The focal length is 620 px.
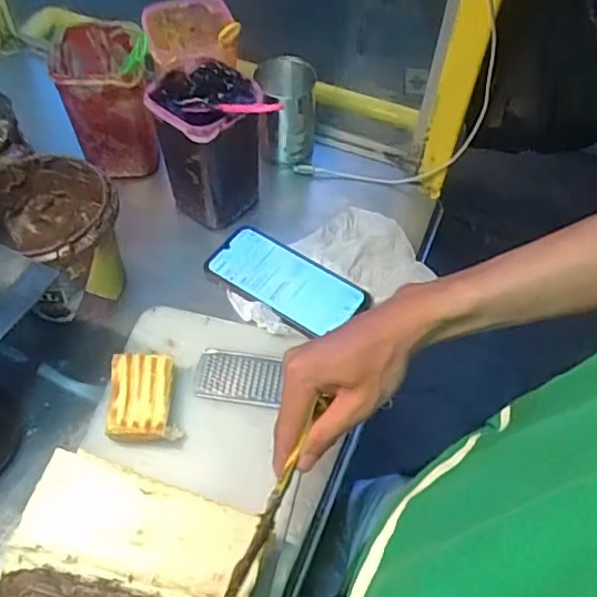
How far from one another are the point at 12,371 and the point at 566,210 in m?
1.459

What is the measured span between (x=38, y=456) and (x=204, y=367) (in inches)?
6.55

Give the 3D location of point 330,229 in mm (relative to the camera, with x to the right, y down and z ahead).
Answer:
(35, -78, 701)

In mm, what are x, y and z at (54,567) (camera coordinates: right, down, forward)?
(-178, 197, 456)

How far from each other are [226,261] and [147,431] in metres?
0.212

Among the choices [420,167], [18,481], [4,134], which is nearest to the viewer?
[18,481]

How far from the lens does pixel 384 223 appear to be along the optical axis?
68.5 cm

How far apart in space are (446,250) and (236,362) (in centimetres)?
125.9

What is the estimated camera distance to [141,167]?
74.3 centimetres

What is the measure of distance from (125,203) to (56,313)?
0.175m

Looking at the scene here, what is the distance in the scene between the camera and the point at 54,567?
1.497 ft

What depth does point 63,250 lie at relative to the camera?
0.540 metres

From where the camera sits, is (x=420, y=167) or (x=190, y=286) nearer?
(x=190, y=286)

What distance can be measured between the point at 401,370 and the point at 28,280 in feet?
0.953

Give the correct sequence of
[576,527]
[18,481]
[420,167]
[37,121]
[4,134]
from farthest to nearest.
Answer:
[37,121], [420,167], [4,134], [18,481], [576,527]

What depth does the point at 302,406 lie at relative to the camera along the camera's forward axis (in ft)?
1.412

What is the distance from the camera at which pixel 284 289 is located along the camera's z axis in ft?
2.149

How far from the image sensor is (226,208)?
0.714 metres

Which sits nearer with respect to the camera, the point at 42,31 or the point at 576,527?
the point at 576,527

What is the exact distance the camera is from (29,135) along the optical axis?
0.941m

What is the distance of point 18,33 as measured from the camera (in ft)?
2.900

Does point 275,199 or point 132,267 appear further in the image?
point 275,199

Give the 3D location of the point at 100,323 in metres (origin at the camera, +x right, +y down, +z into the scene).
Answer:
(-0.203, 0.026, 0.640)
